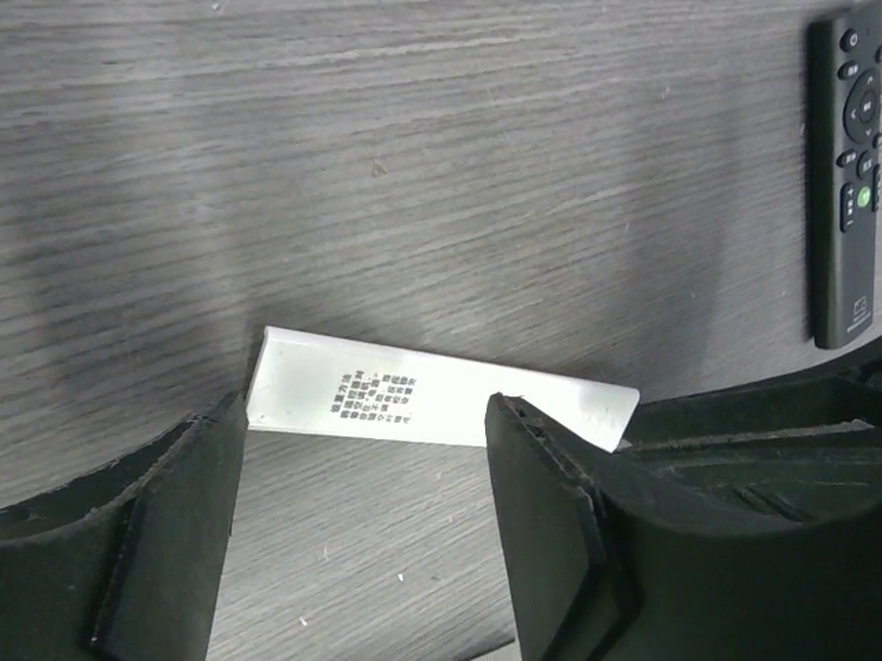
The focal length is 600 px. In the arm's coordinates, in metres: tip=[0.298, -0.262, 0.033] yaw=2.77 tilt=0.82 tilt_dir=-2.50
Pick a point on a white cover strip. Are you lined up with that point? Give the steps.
White cover strip: pixel (335, 386)
Spot straight below the gripper: (341, 386)
Offset right in the image ≈ -0.002 m
Offset up in the image ≈ 0.000 m
Image right, in the arm's axes = (cos(yaw), sin(yaw)) = (cos(2.77), sin(2.77)) = (-0.932, 0.363)
Image up, in the arm's axes = (-sin(yaw), cos(yaw)) = (-0.363, -0.932)
Move = offset right · image right + offset up · image up = -0.002 · (-0.932, 0.363) + 0.000 · (-0.363, -0.932) = (0.002, -0.001) m
New position = tip + move = (0.298, -0.262) + (0.002, -0.001) = (0.300, -0.263) m
Length of the move = √(0.002² + (-0.001)²) = 0.002 m
Lined up (within 0.02 m)? 0.002 < 0.02, so yes
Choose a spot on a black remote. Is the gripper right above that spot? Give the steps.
Black remote: pixel (846, 35)
Spot straight below the gripper: (341, 386)
Offset right in the image ≈ 0.218 m
Offset up in the image ≈ 0.117 m
Image right, in the arm's axes = (cos(yaw), sin(yaw)) = (cos(2.77), sin(2.77)) = (-0.932, 0.363)
Image up, in the arm's axes = (-sin(yaw), cos(yaw)) = (-0.363, -0.932)
Move = offset right · image right + offset up · image up = 0.218 · (-0.932, 0.363) + 0.117 · (-0.363, -0.932) = (-0.246, -0.030) m
New position = tip + move = (0.298, -0.262) + (-0.246, -0.030) = (0.052, -0.292) m
Length of the move = √((-0.246)² + (-0.030)²) = 0.248 m
Lined up (within 0.02 m)? 0.248 ≥ 0.02, so no
